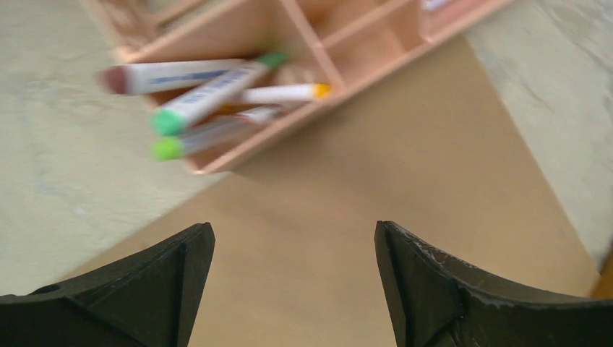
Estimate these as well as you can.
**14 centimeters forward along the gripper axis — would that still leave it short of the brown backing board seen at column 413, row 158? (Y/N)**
N.

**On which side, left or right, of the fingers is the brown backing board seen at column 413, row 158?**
Right.

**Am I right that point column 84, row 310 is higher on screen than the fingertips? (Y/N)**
N.

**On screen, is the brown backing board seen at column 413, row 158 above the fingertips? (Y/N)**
Y.

